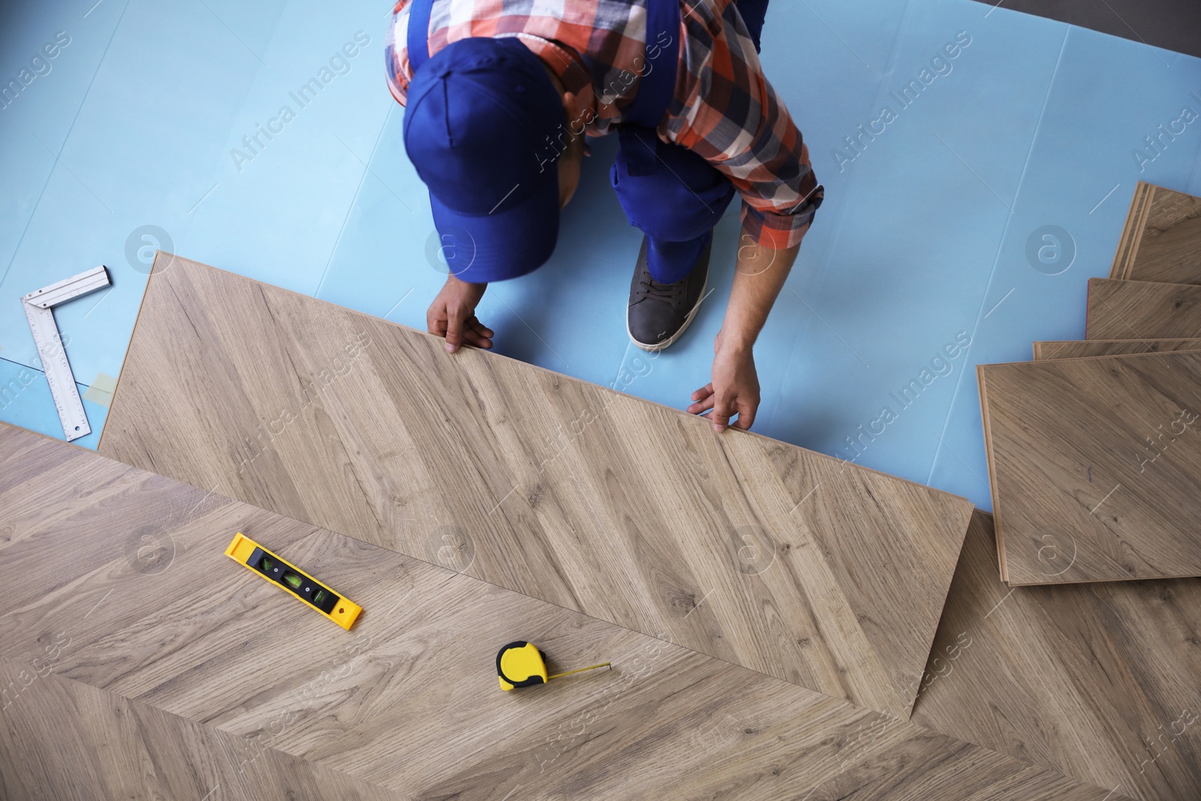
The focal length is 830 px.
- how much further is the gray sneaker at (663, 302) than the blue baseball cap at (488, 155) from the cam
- Looks like 2.0 ft.
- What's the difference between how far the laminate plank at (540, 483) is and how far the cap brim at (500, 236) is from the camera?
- The gap is 0.9 ft.
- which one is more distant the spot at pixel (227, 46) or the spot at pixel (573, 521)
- The spot at pixel (227, 46), it's more distant.
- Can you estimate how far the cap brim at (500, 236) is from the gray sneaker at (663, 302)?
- Close to 1.7 ft.
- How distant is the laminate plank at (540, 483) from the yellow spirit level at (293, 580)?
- About 1.3 ft, straight-line.
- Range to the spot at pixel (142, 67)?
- 5.3 ft from the camera.
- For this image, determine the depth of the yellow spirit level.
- It's 4.0 ft away.
